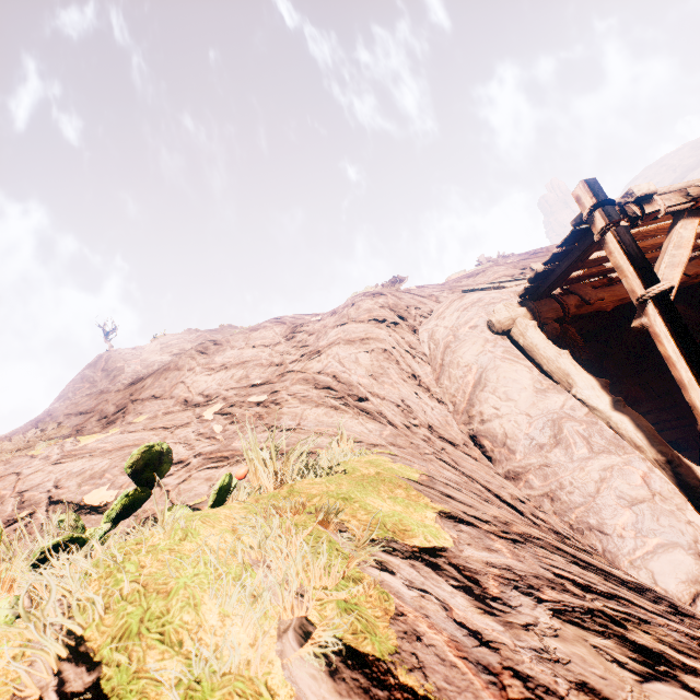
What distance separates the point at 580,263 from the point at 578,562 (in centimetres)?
494

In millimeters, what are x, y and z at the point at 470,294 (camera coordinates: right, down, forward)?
(2487, -1137, 7203)

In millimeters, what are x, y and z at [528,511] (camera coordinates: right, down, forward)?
(1996, 1801, 3906)

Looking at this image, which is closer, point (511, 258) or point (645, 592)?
point (645, 592)

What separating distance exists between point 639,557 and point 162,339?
37407 millimetres

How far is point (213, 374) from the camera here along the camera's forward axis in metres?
8.41

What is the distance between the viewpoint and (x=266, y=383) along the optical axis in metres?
6.77

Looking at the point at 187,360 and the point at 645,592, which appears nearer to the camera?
the point at 645,592

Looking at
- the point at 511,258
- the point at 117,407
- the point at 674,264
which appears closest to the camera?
the point at 674,264

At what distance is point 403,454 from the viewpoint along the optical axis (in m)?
3.83

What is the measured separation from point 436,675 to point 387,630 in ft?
0.48

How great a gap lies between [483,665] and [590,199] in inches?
193

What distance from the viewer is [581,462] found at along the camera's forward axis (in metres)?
4.03

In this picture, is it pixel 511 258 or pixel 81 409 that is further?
pixel 511 258

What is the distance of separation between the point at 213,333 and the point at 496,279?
103ft

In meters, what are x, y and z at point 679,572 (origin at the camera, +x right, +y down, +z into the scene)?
(2.97, 2.01, 3.15)

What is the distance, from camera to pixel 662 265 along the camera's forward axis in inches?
157

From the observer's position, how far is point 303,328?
9.10 meters

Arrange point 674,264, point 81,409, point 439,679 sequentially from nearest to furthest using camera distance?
1. point 439,679
2. point 674,264
3. point 81,409

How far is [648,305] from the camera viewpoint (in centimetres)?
368

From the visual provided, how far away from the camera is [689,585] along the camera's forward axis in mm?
3076

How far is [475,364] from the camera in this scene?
562 centimetres

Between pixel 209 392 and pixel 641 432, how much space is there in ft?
24.2
